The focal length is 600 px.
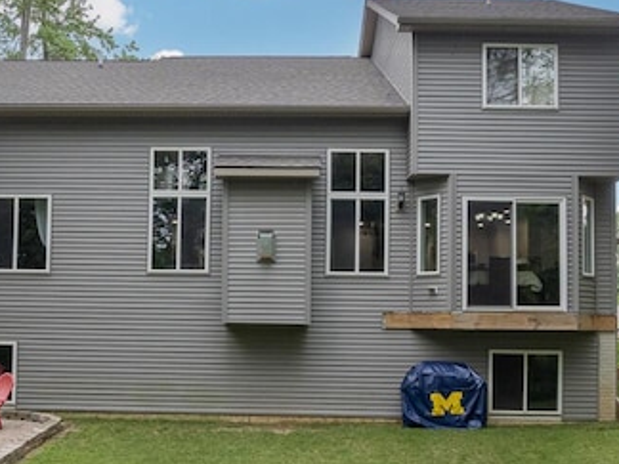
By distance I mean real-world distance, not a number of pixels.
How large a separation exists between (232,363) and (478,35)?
6890mm

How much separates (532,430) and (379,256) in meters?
3.72

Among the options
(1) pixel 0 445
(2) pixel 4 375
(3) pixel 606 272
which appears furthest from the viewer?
(3) pixel 606 272

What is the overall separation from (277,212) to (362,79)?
370 cm

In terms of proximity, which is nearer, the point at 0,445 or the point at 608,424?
the point at 0,445

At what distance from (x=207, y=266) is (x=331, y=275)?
2.17m

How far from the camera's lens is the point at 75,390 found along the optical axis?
1004 centimetres

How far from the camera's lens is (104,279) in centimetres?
1035

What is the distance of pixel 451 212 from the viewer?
10.3 meters

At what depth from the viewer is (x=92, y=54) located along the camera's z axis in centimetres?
2044

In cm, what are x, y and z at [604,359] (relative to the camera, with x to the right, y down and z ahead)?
(494, 220, 1057)

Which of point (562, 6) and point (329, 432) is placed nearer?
point (329, 432)

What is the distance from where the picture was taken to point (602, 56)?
10900 millimetres

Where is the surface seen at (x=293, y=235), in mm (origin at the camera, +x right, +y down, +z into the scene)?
(-295, 87, 10171)

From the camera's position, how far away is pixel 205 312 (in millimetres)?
10364

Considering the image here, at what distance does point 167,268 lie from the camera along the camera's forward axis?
34.3 ft

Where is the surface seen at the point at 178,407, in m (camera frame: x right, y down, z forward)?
(-2.29, 3.07, 10.13)

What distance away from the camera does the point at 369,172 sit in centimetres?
1088

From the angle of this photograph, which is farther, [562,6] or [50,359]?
[562,6]

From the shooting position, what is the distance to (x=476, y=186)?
10.4m

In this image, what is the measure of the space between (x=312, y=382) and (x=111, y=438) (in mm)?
3508

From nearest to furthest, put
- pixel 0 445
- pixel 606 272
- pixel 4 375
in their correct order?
1. pixel 0 445
2. pixel 4 375
3. pixel 606 272

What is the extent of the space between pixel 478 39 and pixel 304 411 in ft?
22.6
